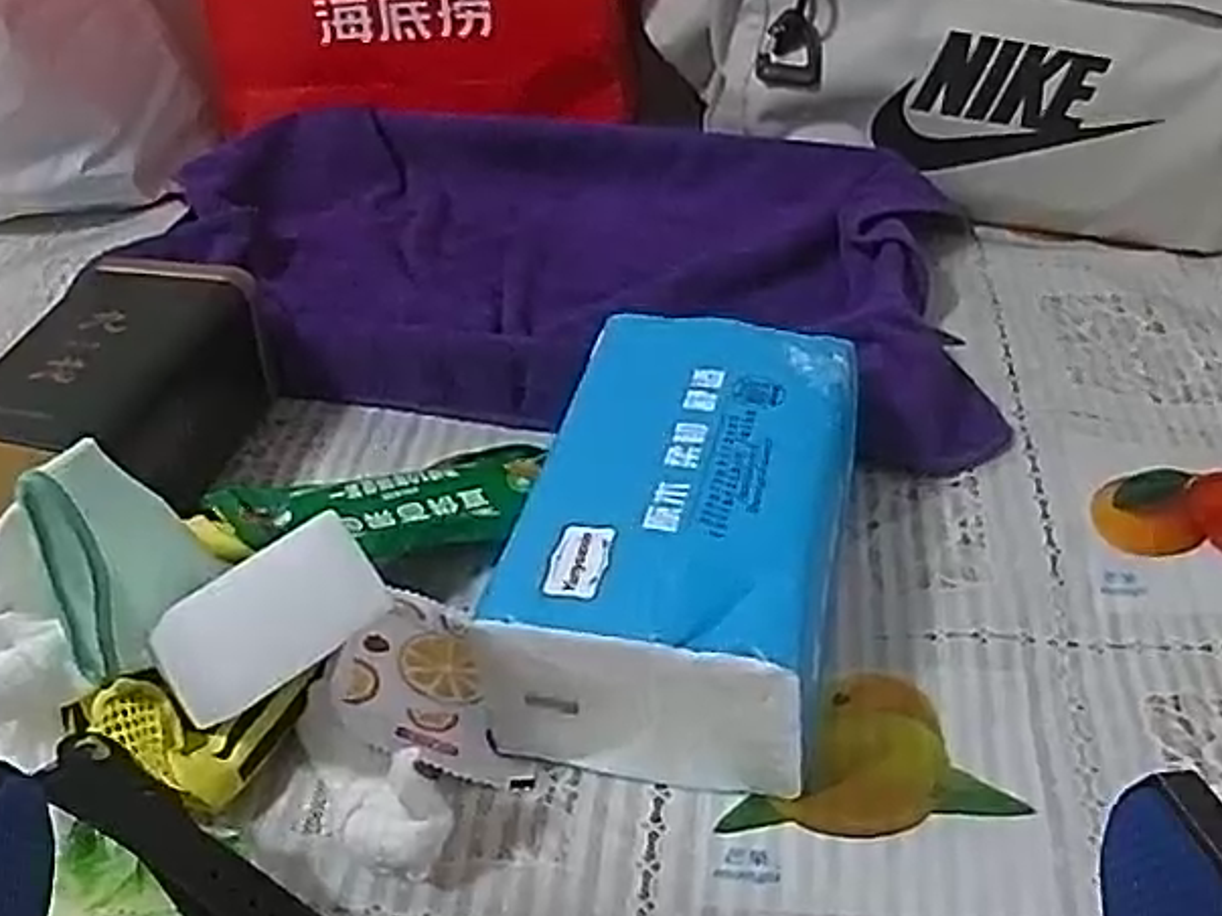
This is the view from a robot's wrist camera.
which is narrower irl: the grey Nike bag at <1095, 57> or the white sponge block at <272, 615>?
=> the white sponge block
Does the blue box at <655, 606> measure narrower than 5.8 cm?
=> no
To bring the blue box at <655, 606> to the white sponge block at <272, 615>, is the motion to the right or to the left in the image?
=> left
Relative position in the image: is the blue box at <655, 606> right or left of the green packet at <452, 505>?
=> right
